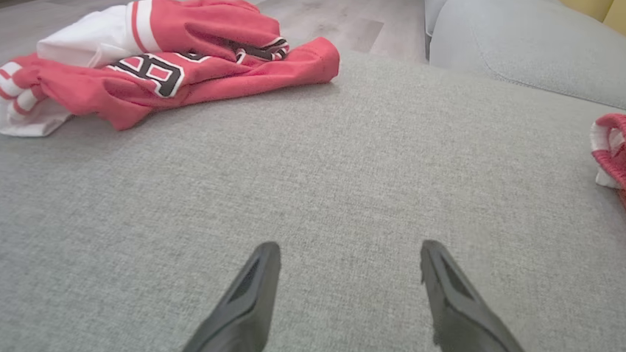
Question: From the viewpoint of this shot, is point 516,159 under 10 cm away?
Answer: no

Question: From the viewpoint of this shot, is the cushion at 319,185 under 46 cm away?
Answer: yes

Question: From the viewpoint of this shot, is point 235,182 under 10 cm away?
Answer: no

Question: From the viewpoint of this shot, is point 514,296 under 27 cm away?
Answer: yes

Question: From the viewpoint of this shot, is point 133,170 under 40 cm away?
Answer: yes

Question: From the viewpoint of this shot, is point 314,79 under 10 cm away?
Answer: no

